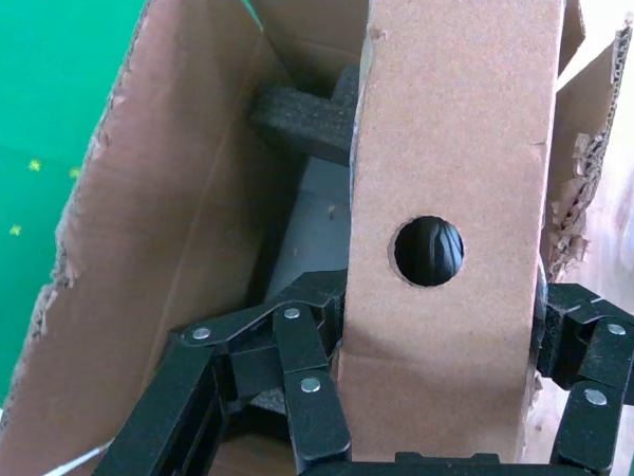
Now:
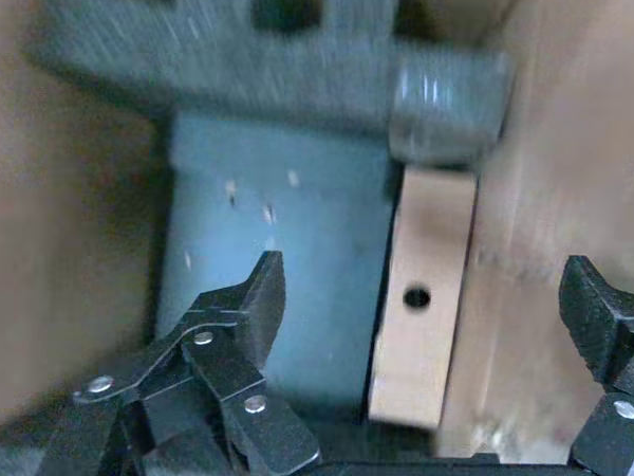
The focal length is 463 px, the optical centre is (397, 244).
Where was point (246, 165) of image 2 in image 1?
[347, 194]
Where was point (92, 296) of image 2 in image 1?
[230, 264]
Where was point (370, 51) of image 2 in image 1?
hidden
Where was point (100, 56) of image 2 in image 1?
[288, 122]
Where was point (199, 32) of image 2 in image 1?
[344, 116]
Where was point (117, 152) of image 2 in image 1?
[264, 175]
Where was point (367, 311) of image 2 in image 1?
hidden
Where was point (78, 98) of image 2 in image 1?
[257, 140]
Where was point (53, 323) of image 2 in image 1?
[211, 273]
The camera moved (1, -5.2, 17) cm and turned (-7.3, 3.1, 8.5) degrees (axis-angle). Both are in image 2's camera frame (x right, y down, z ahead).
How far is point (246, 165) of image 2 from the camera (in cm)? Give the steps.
Same point in image 1: (347, 194)
Lens distortion: small
With the camera's turn undone = (347, 194) rotated by (7.3, -3.1, -8.5) degrees = (309, 143)
Disparity in x = 309 - 246 = 63 px
Pixels from centre = 309 - 397 = -88 px
Depth = (focal length * move right - pixels from centre * move ahead) / disparity = (463 * 1 - (-88) * 17) / 63 = (463 - (-1496)) / 63 = 1959 / 63 = 31.1 cm
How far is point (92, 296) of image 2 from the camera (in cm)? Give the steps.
Same point in image 1: (230, 264)
Lens distortion: small
With the camera's turn undone = (230, 264) rotated by (7.3, -3.1, -8.5) degrees = (202, 232)
Disparity in x = 202 - 92 = 110 px
Pixels from centre = 202 - 397 = -195 px
Depth = (focal length * move right - pixels from centre * move ahead) / disparity = (463 * 1 - (-195) * 17) / 110 = (463 - (-3315)) / 110 = 3778 / 110 = 34.3 cm
